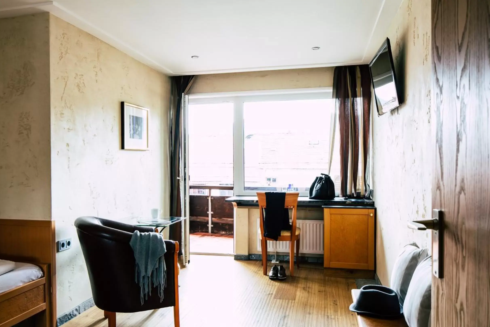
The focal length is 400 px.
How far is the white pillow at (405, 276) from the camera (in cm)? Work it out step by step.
Opposite edges: (427, 249), (399, 302)
Actual size ≈ 33.0 cm
Size in pixels = √((427 − 399)² + (302 − 249)²) = 60 px
Distance = focal length × actual size / size in pixels = 400 × 33.0 / 60 = 220.0 cm
